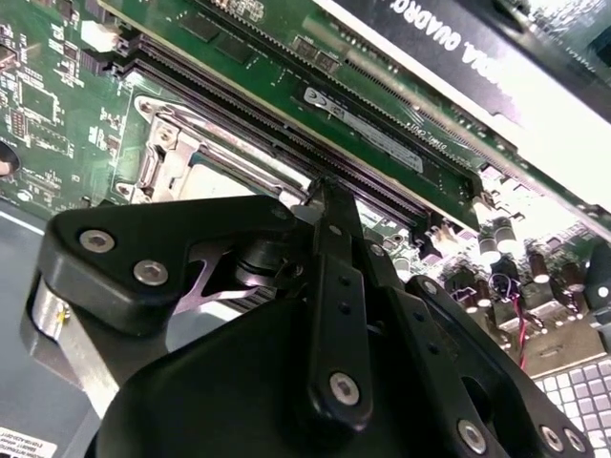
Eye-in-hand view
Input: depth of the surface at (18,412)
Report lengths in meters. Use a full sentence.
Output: The distance from the camera to the surface at (18,412) is 0.176 m.
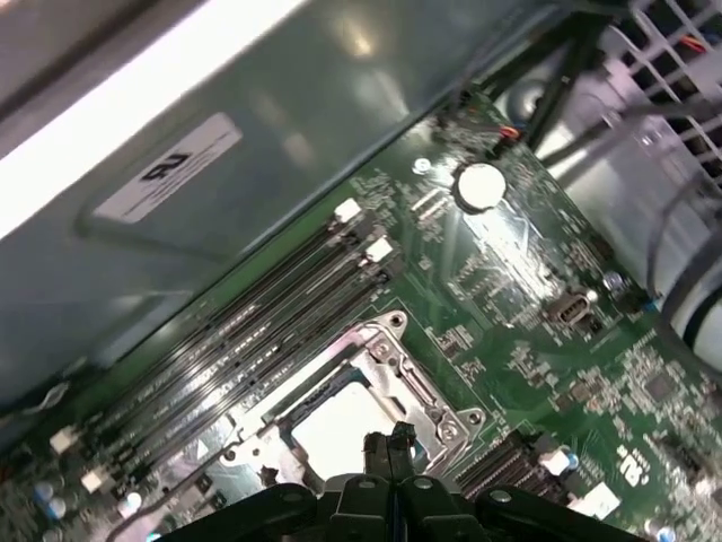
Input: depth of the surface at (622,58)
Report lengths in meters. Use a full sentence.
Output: The distance from the camera to the surface at (622,58) is 0.207 m.
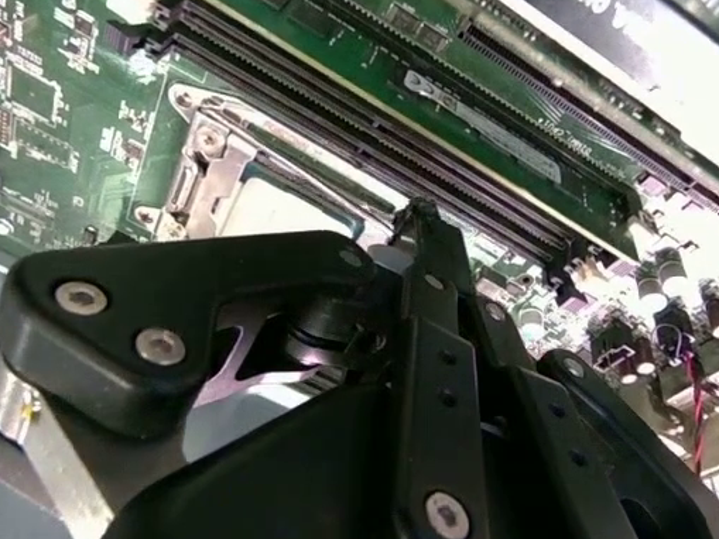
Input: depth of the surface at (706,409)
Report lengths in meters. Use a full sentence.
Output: The distance from the camera to the surface at (706,409) is 0.195 m.
